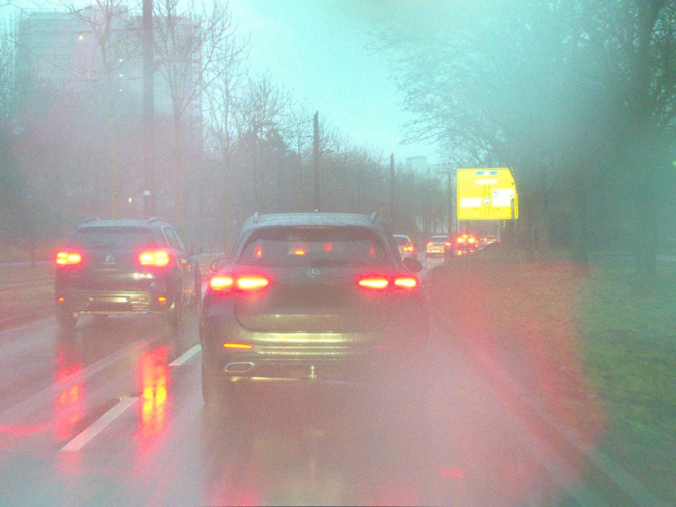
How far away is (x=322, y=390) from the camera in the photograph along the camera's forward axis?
10.8 m

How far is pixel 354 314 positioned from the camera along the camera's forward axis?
10.9m

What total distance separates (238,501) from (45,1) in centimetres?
1606

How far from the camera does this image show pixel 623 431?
962 cm

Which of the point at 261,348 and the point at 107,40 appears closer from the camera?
the point at 261,348

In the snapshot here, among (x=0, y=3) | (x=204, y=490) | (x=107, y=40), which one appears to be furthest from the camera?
(x=107, y=40)

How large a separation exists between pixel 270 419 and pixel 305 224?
148 cm

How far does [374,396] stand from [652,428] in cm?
213

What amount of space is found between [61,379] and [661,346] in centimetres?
858

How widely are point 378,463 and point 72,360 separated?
10.7 meters

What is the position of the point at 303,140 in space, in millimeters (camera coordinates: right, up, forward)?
(-260, 845, 10850)

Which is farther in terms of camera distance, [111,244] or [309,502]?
[111,244]

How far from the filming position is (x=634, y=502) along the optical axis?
7.58 m

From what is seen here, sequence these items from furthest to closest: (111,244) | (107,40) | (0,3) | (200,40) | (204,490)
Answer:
(200,40) → (107,40) → (0,3) → (111,244) → (204,490)

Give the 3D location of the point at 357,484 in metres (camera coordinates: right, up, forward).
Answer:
(0.15, -1.69, 10.70)

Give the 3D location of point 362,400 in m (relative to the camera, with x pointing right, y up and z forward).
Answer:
(0.18, -1.10, 10.88)

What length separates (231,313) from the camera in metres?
10.9

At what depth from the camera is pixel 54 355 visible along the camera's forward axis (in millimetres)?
20610

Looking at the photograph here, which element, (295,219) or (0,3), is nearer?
(295,219)

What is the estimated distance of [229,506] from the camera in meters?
10.8

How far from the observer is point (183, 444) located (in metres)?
10.6

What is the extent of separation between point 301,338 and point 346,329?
0.35 m

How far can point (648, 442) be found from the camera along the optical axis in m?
9.10
